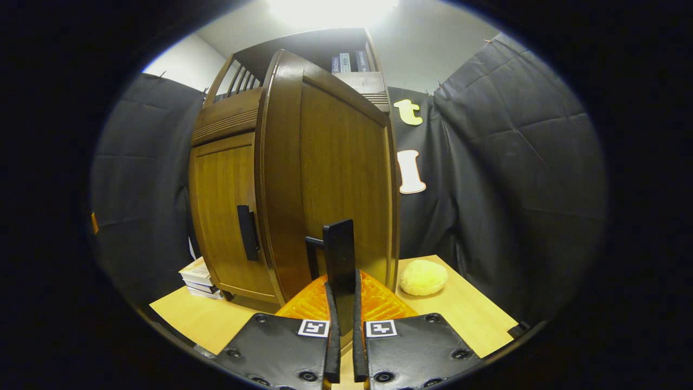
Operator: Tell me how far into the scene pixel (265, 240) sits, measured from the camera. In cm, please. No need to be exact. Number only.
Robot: 12
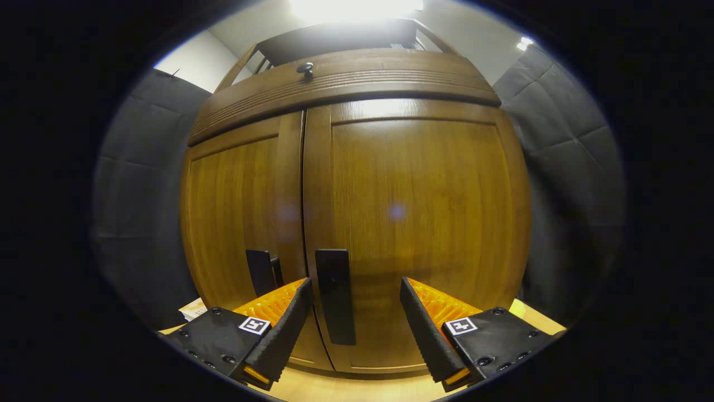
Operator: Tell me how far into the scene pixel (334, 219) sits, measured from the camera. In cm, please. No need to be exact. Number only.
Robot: 18
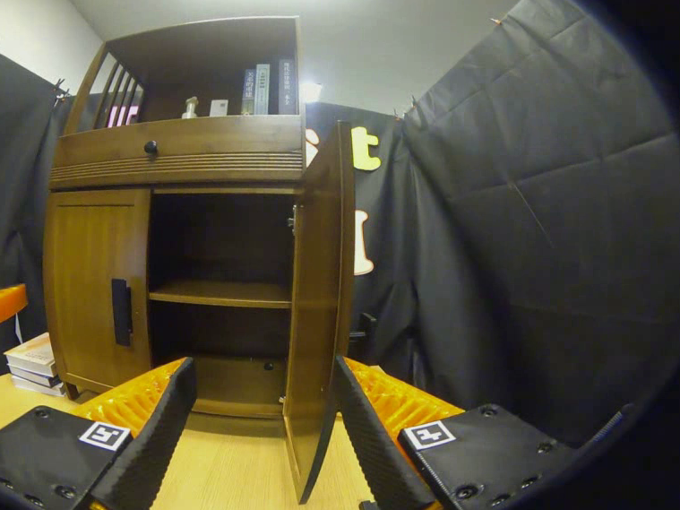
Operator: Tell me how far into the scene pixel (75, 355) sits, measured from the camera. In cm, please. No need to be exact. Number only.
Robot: 38
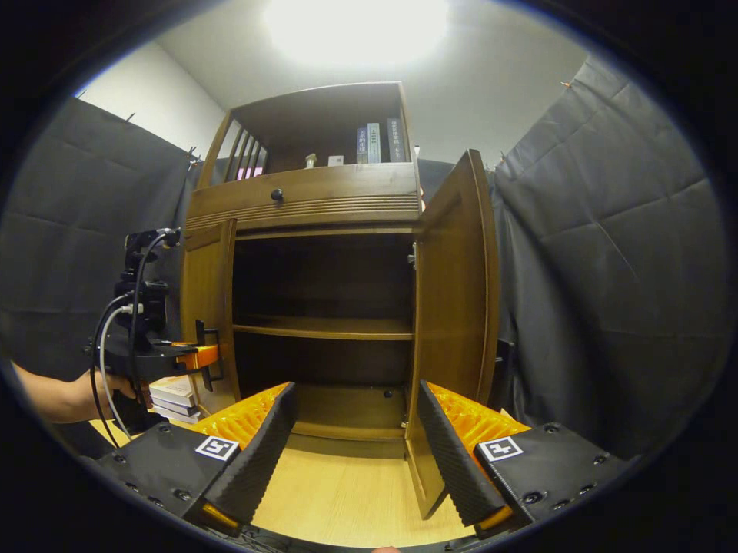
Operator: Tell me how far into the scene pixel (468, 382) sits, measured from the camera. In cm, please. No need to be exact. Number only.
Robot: 17
